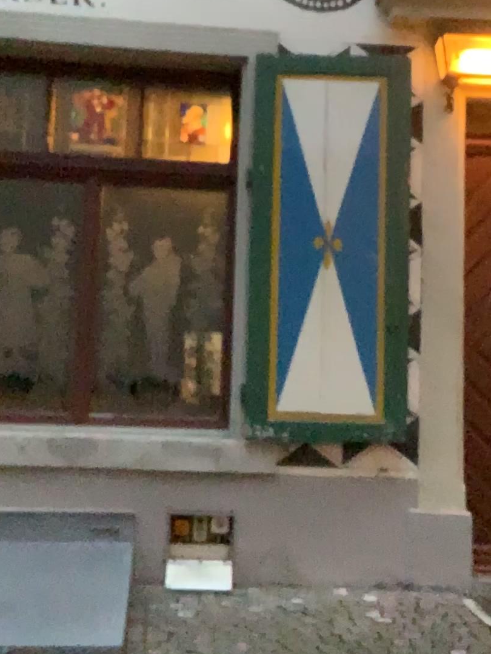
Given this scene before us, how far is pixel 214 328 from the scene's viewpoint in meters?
4.99

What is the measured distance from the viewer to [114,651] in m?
3.78

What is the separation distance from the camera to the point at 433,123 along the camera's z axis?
4871 mm

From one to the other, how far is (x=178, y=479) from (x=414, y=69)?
7.70 feet

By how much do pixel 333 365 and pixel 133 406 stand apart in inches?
40.8

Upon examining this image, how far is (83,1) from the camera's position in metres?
4.79

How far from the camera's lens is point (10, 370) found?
194 inches

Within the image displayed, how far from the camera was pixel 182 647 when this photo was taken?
3.82 meters

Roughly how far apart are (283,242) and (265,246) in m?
0.10

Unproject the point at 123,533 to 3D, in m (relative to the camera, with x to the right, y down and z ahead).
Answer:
(-0.57, 0.97, 4.67)

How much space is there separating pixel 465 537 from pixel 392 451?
543 mm

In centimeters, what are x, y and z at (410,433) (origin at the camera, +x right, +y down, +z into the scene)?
(81, 52, 480)

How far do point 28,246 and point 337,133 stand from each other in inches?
65.7

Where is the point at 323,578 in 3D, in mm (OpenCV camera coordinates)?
(373, 1185, 4675)

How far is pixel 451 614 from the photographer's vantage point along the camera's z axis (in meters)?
4.15

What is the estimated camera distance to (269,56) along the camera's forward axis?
4.82 m

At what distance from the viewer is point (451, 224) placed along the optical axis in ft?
16.1
